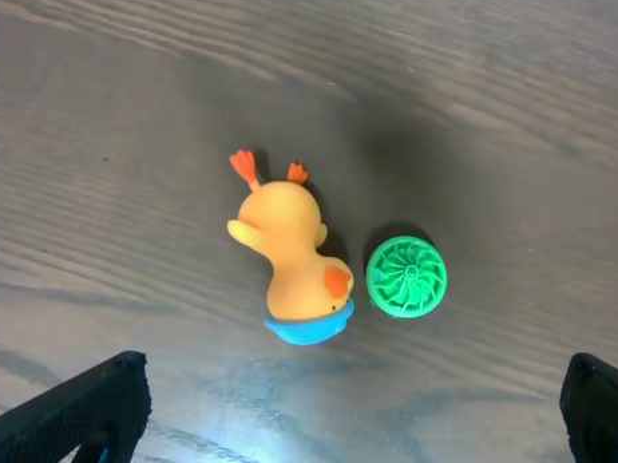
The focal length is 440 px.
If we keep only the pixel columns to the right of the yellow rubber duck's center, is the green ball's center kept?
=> Yes
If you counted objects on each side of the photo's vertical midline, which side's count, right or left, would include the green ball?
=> Right
